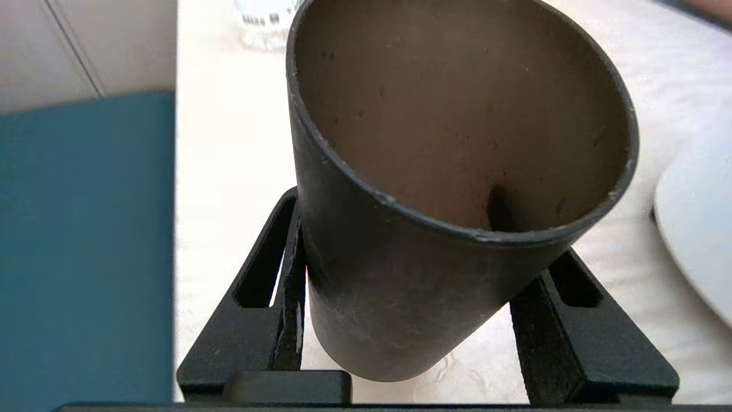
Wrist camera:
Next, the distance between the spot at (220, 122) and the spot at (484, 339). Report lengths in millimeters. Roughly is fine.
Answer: 256
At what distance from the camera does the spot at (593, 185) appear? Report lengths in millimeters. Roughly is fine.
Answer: 103
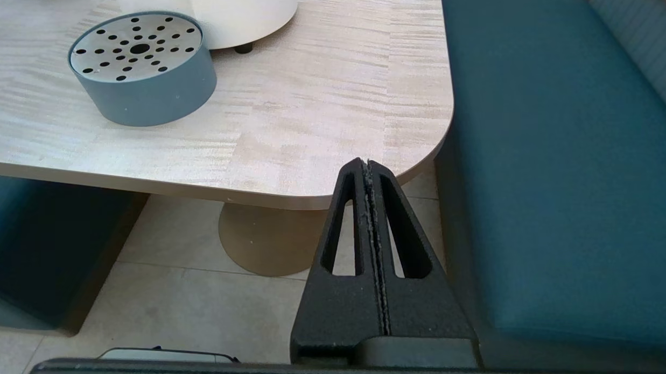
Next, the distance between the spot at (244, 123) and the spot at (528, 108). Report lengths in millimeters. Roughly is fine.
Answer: 736
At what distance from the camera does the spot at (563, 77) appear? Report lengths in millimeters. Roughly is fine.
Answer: 878
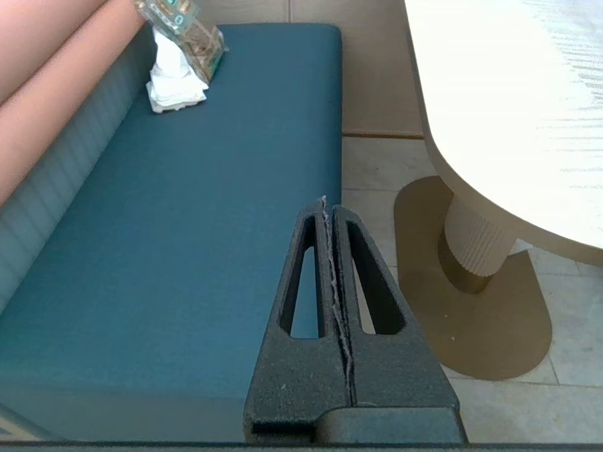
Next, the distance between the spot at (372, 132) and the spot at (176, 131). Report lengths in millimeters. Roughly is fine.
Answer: 969
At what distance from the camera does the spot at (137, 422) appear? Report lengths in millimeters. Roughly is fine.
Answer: 594
